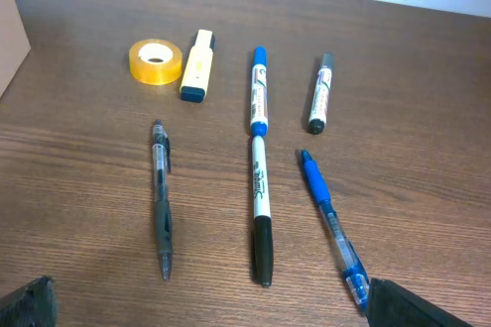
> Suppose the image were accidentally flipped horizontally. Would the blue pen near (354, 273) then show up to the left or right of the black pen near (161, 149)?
left
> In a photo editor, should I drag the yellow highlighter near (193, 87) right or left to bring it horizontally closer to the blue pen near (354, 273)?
right
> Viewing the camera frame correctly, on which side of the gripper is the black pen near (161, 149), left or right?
left
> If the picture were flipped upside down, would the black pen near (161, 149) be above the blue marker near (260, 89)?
yes
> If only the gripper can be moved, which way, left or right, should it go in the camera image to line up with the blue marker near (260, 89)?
right
